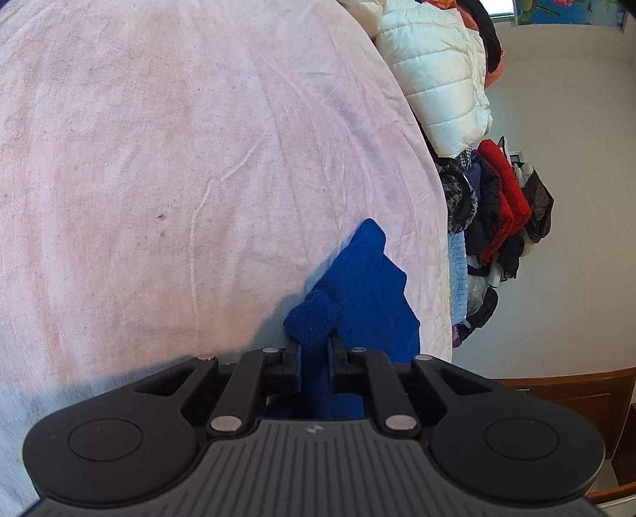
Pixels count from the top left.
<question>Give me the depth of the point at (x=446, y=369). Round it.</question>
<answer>approximately 8 cm</answer>
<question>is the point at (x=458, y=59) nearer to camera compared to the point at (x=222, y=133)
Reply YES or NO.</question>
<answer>NO</answer>
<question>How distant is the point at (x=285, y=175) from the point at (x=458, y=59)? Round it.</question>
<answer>approximately 46 cm</answer>
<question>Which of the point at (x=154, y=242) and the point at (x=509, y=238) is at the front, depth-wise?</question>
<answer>the point at (x=154, y=242)</answer>
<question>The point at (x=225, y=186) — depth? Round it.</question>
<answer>approximately 13 cm</answer>
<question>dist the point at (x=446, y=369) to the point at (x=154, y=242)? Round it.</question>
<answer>approximately 11 cm</answer>
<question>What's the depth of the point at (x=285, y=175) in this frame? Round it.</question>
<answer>approximately 16 cm</answer>
